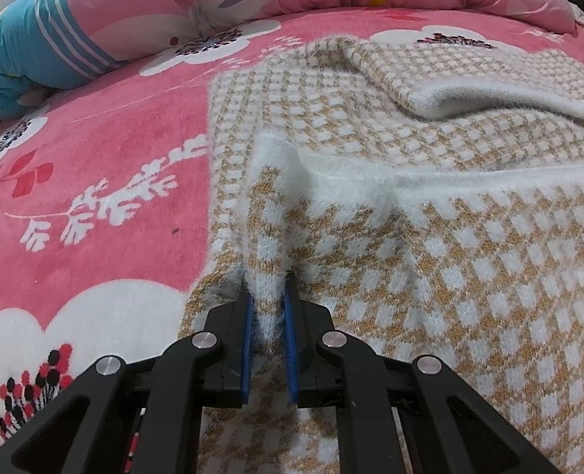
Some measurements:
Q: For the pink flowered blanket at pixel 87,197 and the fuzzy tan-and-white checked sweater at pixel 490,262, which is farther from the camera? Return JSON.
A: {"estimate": "pink flowered blanket"}
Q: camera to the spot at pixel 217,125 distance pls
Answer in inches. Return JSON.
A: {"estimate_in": 7.3}
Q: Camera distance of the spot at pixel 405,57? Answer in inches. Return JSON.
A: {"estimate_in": 7.2}
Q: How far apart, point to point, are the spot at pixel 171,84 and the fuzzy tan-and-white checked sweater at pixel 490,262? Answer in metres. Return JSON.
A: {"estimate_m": 0.386}
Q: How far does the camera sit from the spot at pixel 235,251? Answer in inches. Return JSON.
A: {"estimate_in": 4.8}
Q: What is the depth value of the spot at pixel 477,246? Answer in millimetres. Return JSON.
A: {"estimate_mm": 110}
